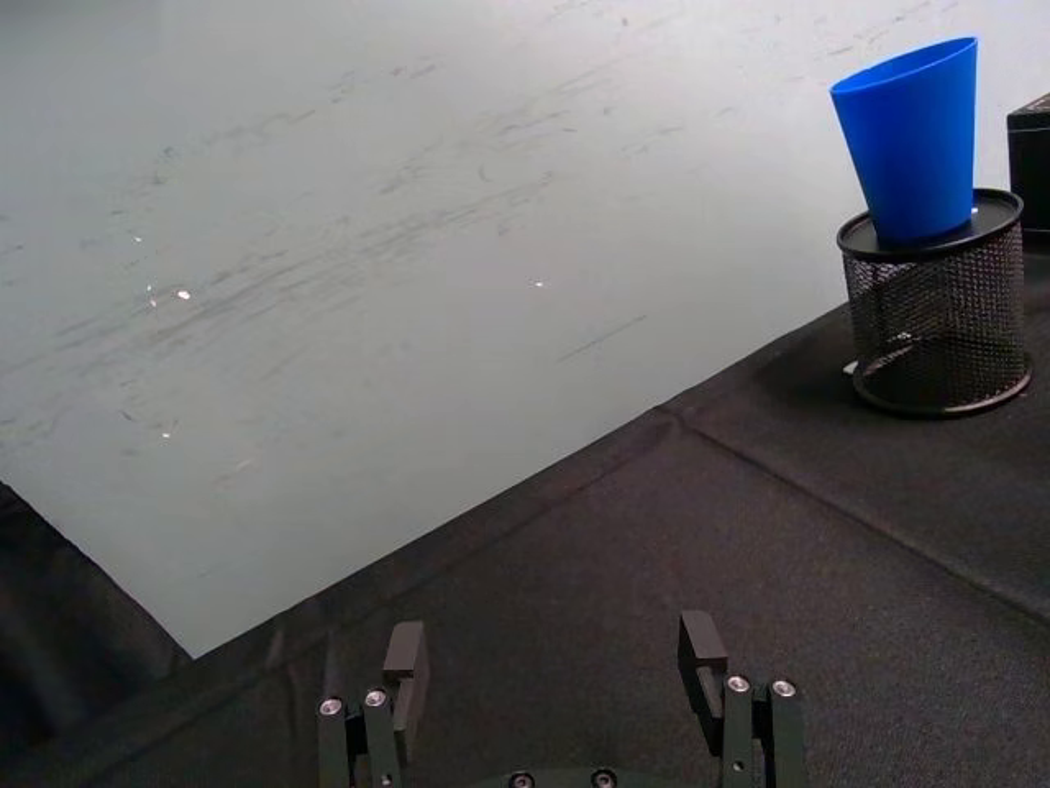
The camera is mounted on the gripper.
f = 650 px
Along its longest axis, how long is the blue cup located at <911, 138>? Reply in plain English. About 3.8 inches.
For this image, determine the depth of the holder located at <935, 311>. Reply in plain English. 12.9 inches or so.
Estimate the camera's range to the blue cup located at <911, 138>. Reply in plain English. It's roughly 11.9 inches from the lens.
